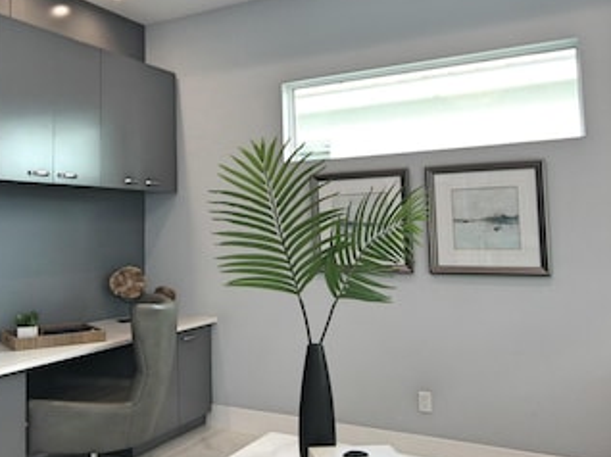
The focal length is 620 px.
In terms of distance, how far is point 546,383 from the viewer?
3.45 meters

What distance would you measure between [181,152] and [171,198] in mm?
344

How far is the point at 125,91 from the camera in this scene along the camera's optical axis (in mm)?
3861

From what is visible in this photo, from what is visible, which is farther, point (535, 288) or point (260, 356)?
point (260, 356)

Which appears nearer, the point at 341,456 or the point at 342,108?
the point at 341,456

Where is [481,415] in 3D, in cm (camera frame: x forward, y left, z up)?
(357, -92, -100)

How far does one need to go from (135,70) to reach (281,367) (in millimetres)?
2190

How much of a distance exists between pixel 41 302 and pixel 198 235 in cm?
116

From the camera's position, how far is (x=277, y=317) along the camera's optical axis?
4.08m

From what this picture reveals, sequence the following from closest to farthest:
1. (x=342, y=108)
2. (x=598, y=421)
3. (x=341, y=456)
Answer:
(x=341, y=456) → (x=598, y=421) → (x=342, y=108)

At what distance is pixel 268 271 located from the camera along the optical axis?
87.5 inches

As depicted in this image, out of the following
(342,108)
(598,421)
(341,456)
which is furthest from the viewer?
(342,108)

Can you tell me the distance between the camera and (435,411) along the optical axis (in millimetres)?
3673

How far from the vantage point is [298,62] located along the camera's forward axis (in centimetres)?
399

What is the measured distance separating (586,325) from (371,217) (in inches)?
65.1

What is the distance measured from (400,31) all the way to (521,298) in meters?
1.66

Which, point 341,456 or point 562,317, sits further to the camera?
point 562,317

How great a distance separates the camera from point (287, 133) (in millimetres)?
4052

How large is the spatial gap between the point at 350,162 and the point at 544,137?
1.06m

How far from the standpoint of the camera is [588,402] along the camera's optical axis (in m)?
3.37

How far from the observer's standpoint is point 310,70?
395cm

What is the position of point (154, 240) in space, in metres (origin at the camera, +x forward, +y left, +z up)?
(4.45, 1.13, -0.09)

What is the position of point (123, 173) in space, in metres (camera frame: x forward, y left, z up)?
(3.82, 1.18, 0.35)
